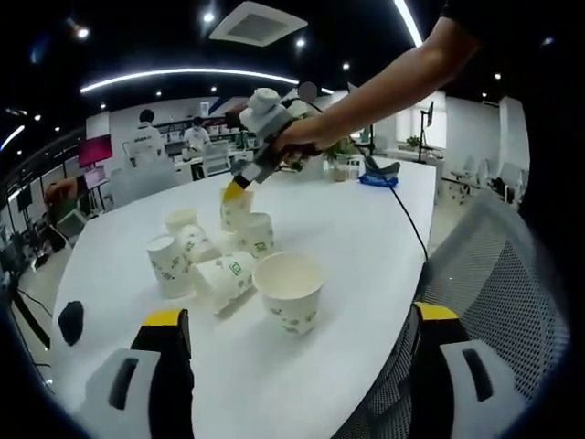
Input: Estimate the distance from the camera to the spot at pixel (428, 341).
Output: 5.4 cm.
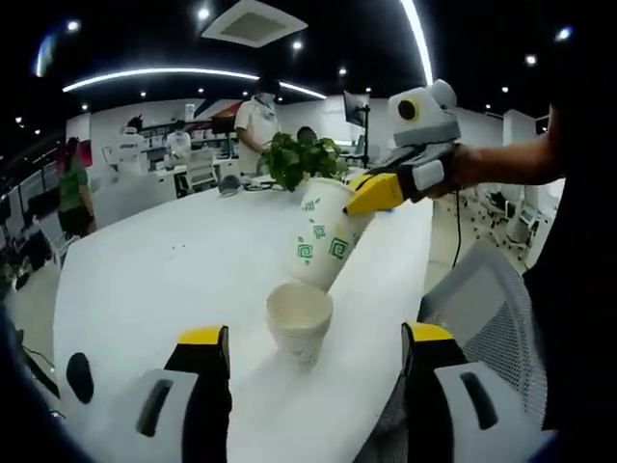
Input: Estimate the distance from the camera to the spot at pixel (324, 313).
Output: 19.9 cm.
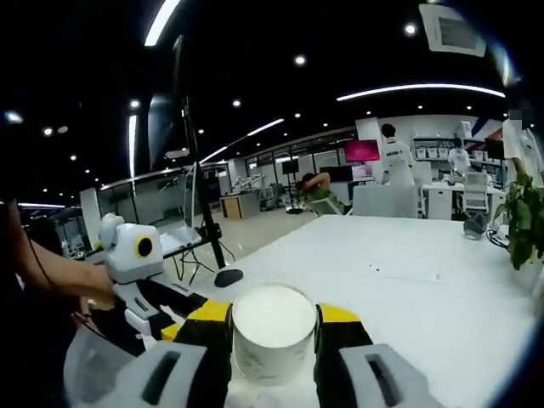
Input: Estimate the distance from the camera to the spot at pixel (292, 217).
Output: 439.0 cm.
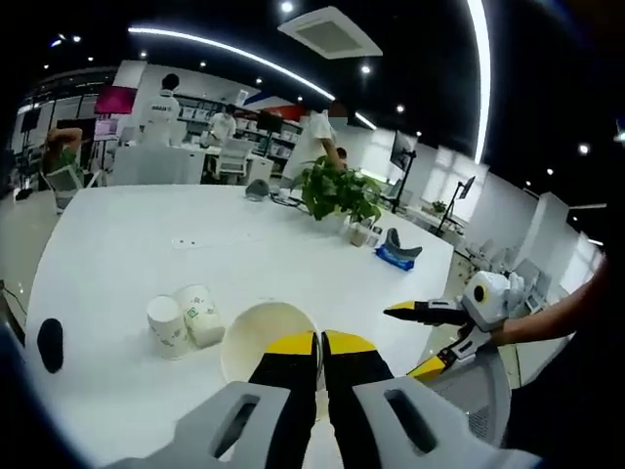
Input: Estimate the distance from the camera to the spot at pixel (357, 74).
Output: 315.4 cm.
